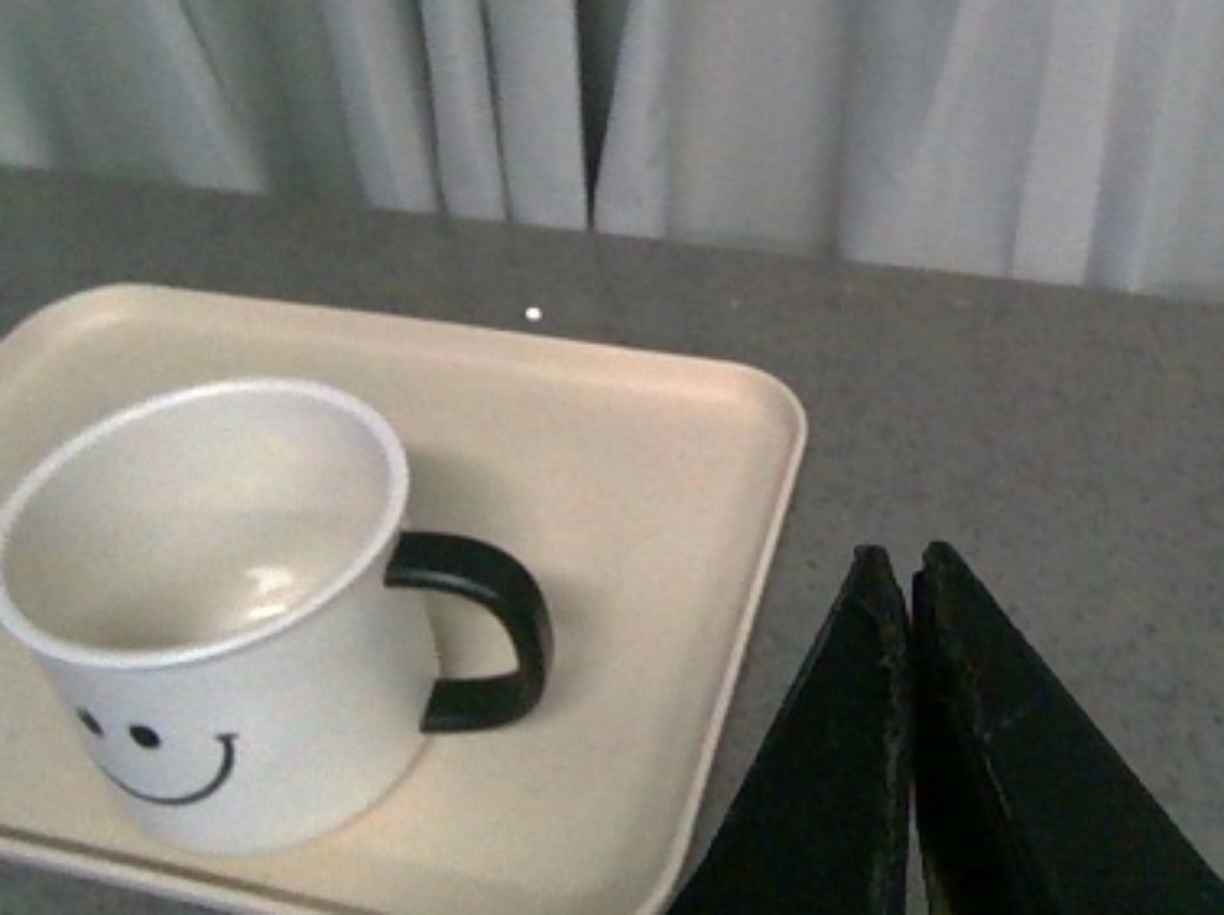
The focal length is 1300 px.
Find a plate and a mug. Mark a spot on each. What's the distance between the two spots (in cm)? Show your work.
Plate: pixel (631, 472), depth ≈ 44.8 cm
Mug: pixel (206, 572), depth ≈ 36.2 cm
Offset across the image ≈ 11.0 cm
Depth offset = 44.8 - 36.2 = 8.6 cm
Distance = √(offset across the image² + depth offset²) = √(11.0² + 8.6²) = 14.0 cm
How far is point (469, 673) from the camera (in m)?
0.373
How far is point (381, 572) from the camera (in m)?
0.299
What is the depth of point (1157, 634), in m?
0.386
